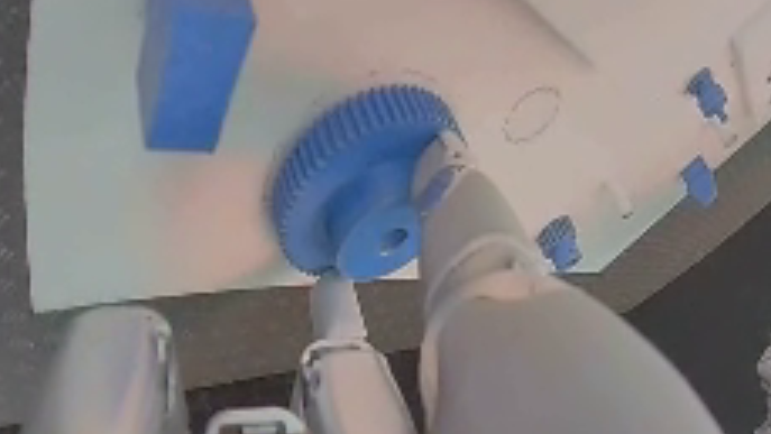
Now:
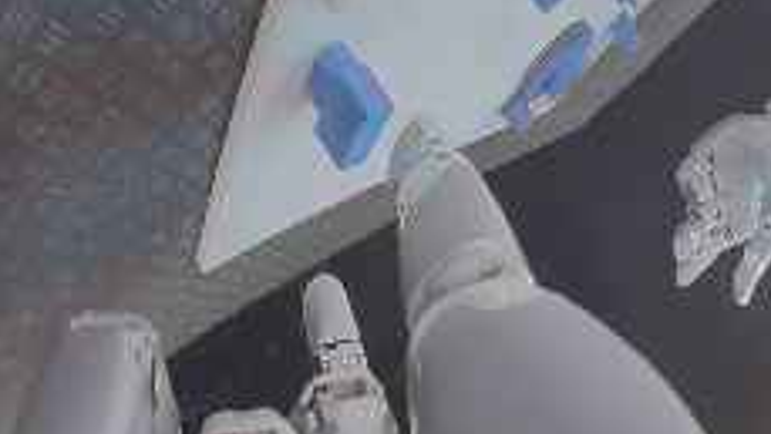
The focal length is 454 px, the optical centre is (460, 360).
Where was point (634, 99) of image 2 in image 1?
[690, 293]
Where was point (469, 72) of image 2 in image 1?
[496, 145]
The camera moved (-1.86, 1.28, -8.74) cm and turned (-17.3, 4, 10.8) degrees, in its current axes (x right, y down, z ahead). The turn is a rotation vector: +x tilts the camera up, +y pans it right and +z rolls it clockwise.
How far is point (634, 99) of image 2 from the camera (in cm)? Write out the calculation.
Same point in image 1: (690, 293)
Lens distortion: too large to triangulate
Depth ≈ 98.8 cm
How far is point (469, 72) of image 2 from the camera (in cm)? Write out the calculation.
Same point in image 1: (496, 145)
Lens distortion: too large to triangulate
Depth ≈ 22.4 cm
